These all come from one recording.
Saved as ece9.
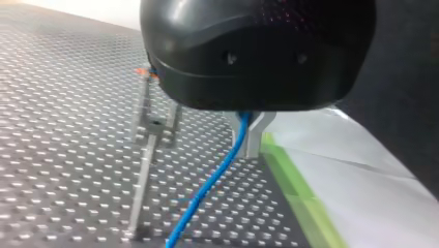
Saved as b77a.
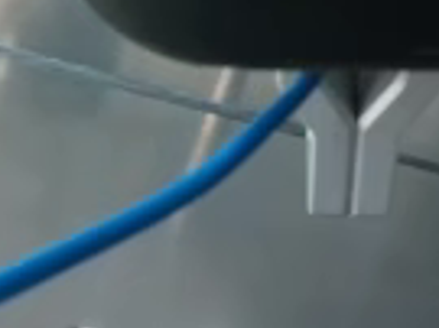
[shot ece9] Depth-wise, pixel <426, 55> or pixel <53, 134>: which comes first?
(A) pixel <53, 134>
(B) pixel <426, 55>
(A)

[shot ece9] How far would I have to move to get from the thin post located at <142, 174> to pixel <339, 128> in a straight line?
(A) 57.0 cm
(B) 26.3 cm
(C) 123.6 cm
(A)

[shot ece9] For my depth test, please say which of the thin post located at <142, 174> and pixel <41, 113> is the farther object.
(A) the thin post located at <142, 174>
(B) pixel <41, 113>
(B)

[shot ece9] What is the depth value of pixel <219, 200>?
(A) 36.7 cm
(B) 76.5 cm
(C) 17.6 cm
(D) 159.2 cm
(A)

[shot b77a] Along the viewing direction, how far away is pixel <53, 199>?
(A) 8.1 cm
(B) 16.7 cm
(B)

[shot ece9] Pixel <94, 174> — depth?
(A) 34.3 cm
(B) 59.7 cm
(A)

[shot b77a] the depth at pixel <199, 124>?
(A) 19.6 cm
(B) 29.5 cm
(A)

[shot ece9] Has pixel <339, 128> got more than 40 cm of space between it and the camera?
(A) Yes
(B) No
(A)

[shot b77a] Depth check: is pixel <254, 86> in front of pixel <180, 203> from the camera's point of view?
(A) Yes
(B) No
(B)

